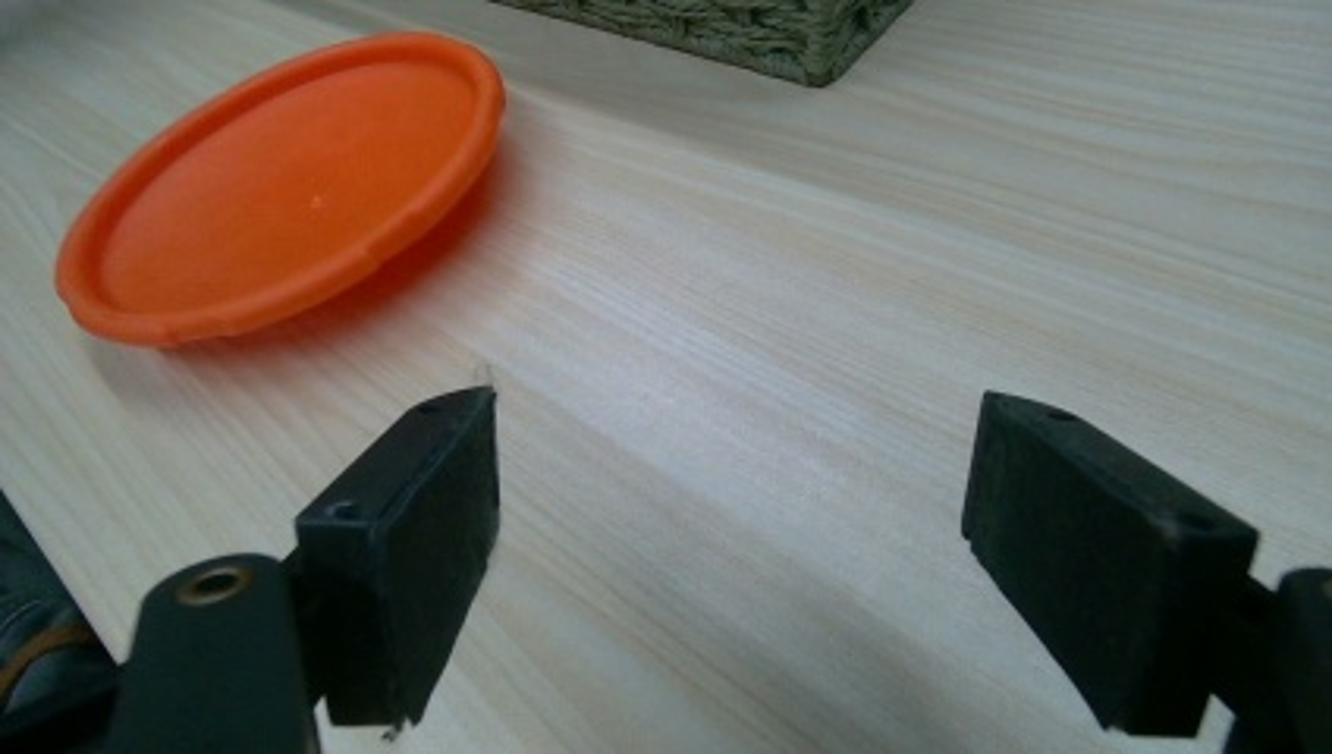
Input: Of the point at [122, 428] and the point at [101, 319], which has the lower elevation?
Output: point at [122, 428]
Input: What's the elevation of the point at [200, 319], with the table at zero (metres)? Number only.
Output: 0.024
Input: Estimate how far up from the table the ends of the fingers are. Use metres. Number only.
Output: 0.044
